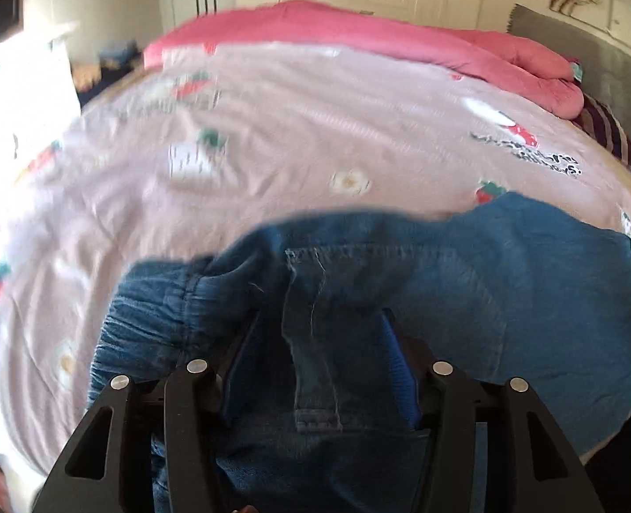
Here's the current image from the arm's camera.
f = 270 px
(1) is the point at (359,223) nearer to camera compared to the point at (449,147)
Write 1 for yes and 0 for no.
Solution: 1
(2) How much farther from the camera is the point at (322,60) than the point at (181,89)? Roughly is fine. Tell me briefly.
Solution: Something like 8 centimetres.
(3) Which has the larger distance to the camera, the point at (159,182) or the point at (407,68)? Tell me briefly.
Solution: The point at (407,68) is more distant.
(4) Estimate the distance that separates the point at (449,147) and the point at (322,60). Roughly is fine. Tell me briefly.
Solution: The distance is about 36 centimetres.
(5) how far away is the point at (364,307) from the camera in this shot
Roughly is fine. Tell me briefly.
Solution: Roughly 12 centimetres from the viewpoint.
